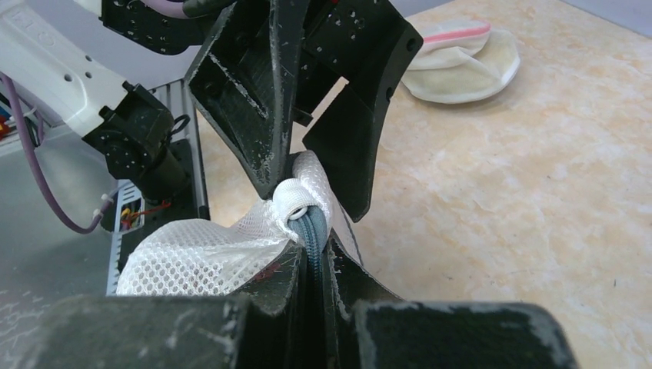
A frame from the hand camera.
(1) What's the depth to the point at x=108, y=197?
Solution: 19.2 inches
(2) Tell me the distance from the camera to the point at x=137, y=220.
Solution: 17.9 inches
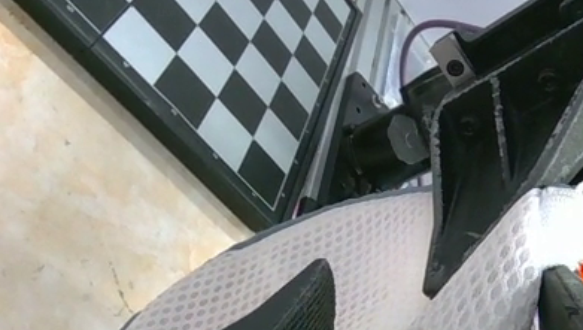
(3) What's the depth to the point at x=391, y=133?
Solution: 20.3 inches
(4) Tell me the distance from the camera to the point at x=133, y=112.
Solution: 15.5 inches
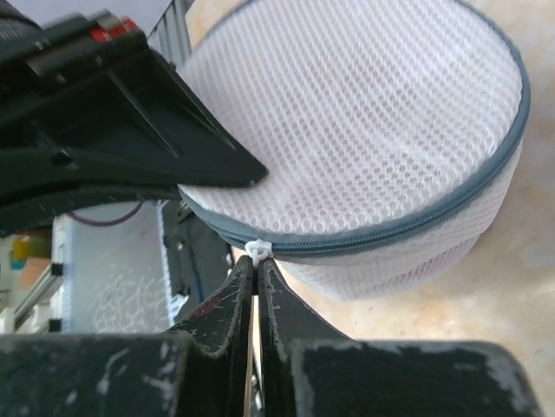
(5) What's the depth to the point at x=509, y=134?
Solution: 5.4 inches
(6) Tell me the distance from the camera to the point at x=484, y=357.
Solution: 1.3 inches
